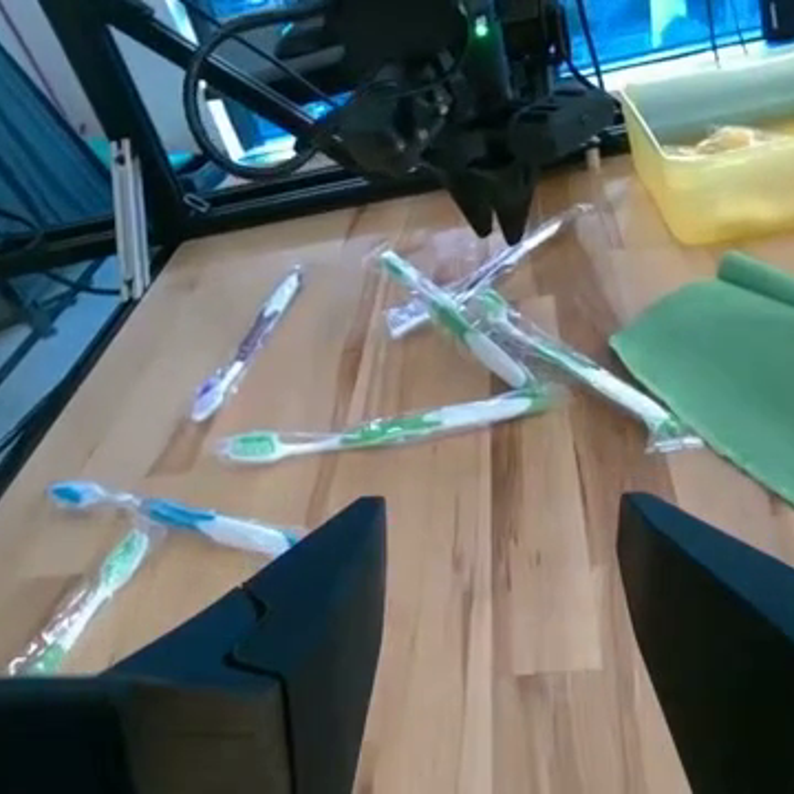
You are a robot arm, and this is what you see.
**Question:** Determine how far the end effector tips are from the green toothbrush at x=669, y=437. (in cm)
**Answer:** The gap is 27 cm.

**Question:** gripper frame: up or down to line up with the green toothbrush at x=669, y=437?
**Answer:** The gripper should go down.

